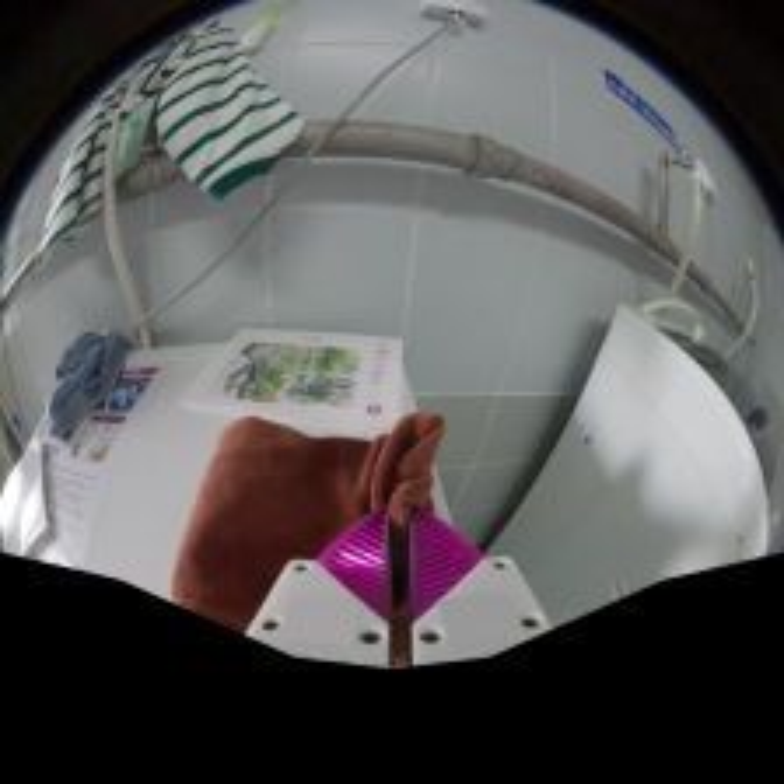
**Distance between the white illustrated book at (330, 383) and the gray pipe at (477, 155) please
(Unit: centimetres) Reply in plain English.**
Taking depth into account, the white illustrated book at (330, 383) and the gray pipe at (477, 155) are 30 cm apart.

